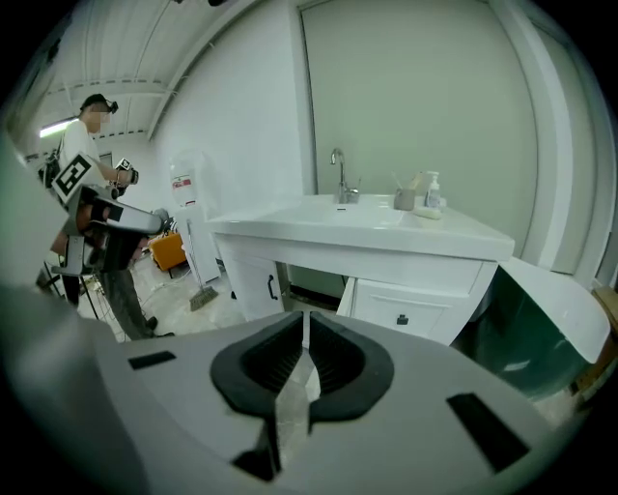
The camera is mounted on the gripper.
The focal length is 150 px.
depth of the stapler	stapler not found
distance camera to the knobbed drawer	32.7 cm
